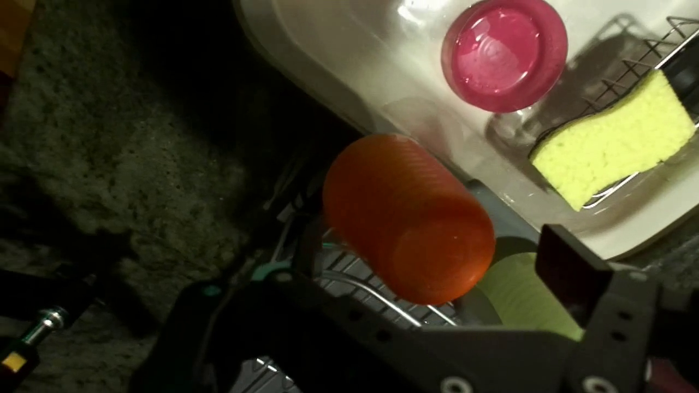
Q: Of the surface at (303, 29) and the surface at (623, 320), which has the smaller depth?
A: surface at (623, 320)
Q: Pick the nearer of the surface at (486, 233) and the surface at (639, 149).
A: surface at (486, 233)
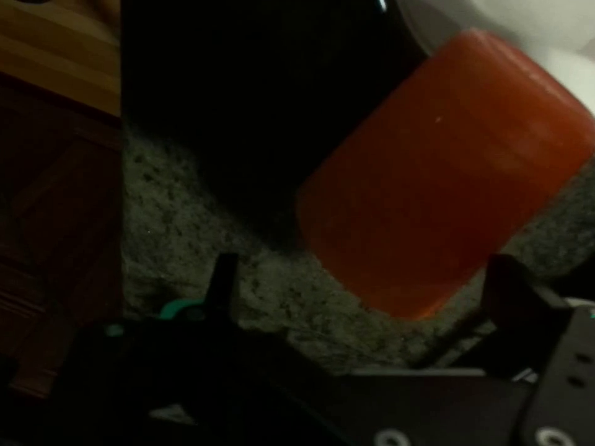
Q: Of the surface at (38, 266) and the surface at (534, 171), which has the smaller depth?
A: surface at (534, 171)
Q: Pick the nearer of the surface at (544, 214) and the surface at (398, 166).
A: surface at (398, 166)
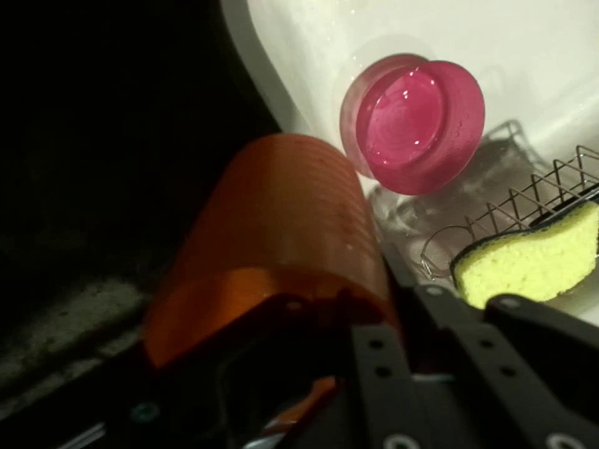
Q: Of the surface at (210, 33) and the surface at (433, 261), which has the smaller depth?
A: surface at (210, 33)
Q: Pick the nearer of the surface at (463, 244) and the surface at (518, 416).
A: surface at (518, 416)
